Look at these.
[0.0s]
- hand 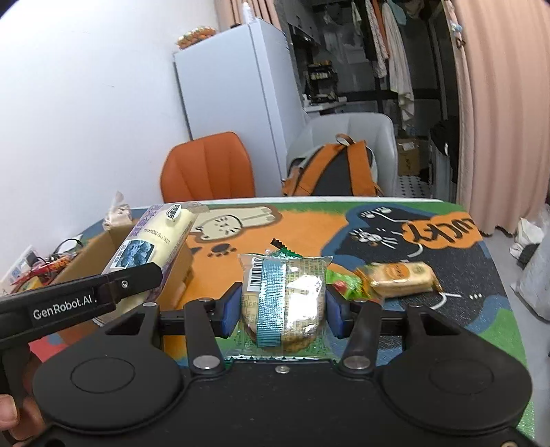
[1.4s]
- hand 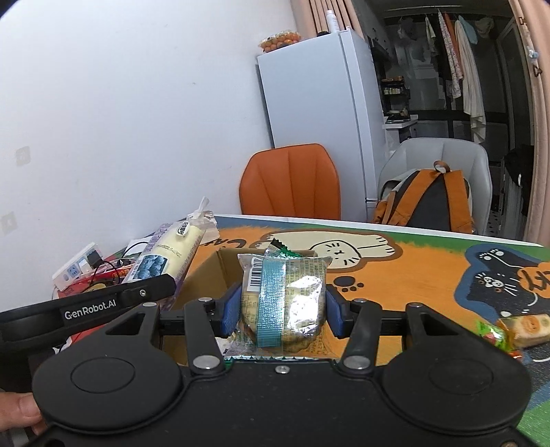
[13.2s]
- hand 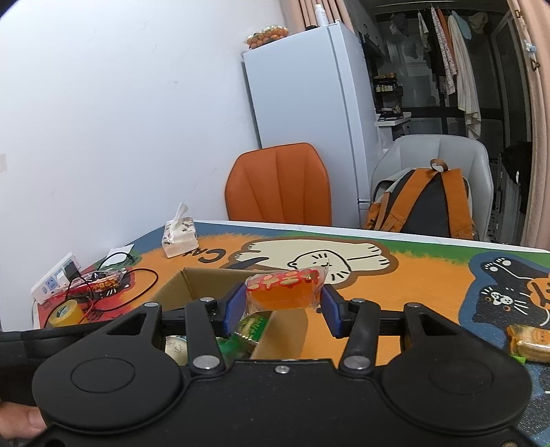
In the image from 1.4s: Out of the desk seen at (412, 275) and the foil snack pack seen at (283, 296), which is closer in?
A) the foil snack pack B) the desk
A
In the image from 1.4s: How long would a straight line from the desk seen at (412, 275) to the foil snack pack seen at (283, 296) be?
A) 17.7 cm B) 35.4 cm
B
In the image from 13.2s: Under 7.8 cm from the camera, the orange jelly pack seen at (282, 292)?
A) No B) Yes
A
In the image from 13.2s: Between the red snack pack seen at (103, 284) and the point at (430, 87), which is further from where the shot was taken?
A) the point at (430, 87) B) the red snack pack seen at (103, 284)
A
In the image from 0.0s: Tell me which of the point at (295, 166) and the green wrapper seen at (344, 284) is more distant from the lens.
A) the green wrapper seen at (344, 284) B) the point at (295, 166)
B
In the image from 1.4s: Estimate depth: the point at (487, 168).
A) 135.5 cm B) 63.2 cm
B
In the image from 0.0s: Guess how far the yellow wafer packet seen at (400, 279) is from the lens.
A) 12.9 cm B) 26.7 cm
B
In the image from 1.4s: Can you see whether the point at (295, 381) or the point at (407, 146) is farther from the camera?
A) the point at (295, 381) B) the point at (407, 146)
B
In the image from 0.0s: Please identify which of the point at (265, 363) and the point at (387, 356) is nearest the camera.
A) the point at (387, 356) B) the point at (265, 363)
B
